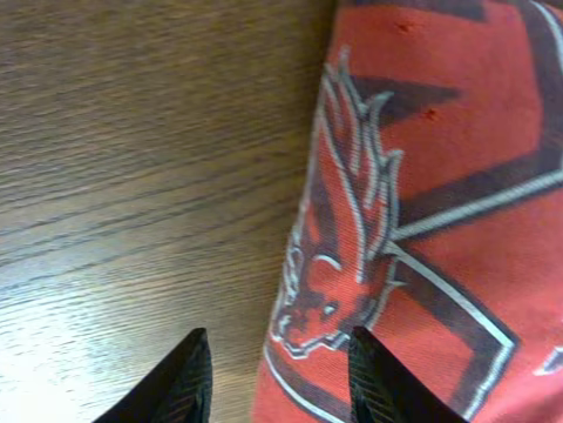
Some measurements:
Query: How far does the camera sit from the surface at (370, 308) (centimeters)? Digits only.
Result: 10.6
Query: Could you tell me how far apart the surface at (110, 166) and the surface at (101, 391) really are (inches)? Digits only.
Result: 4.1
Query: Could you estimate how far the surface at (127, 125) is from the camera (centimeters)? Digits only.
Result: 12.6
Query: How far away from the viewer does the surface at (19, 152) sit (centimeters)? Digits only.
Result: 12.4
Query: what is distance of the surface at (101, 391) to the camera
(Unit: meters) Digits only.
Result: 0.169
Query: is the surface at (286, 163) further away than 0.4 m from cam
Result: no
